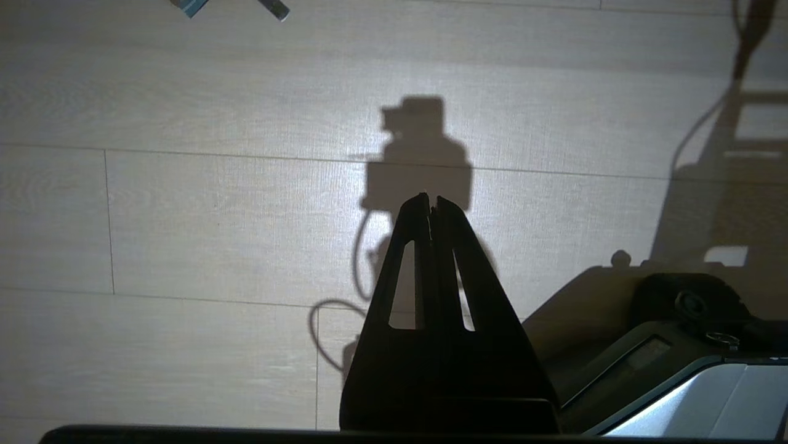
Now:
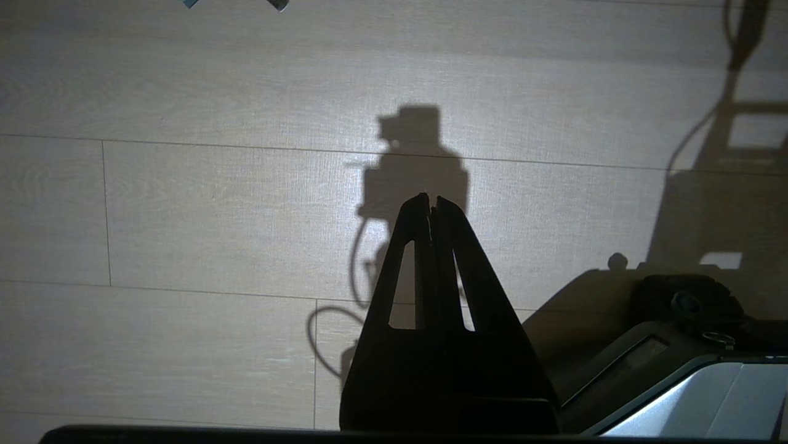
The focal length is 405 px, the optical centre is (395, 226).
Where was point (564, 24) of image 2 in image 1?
[567, 34]
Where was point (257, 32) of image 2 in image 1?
[257, 42]
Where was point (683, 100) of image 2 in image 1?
[686, 109]
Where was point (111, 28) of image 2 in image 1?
[112, 38]
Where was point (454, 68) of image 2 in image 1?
[456, 77]
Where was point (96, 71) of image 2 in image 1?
[98, 80]
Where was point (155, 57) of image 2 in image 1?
[156, 66]
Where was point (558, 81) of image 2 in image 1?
[560, 90]
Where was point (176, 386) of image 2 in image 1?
[179, 393]
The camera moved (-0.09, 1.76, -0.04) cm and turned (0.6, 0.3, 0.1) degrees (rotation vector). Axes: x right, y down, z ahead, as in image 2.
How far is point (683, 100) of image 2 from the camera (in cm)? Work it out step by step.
In image 1: (686, 109)
Lens distortion: small
With the camera's turn undone = (686, 109) rotated by (-0.6, -0.3, -0.1) degrees = (682, 114)
Parallax in y = 114 - 100 = 14 px
Pixels from centre = 114 - 226 = -112 px
Depth = (focal length * move down - pixels from centre * move ahead) / parallax = (405 * 1.76 - (-112) * (-0.04)) / 14 = (712.8 - 4.48) / 14 = 708.32 / 14 = 50.6 cm
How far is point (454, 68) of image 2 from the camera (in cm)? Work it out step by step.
In image 1: (456, 77)
Lens distortion: small
With the camera's turn undone = (456, 77) rotated by (-0.6, -0.3, -0.1) degrees = (453, 82)
Parallax in y = 82 - 68 = 14 px
Pixels from centre = 82 - 226 = -144 px
Depth = (focal length * move down - pixels from centre * move ahead) / parallax = (405 * 1.76 - (-144) * (-0.04)) / 14 = (712.8 - 5.76) / 14 = 707.04 / 14 = 50.5 cm
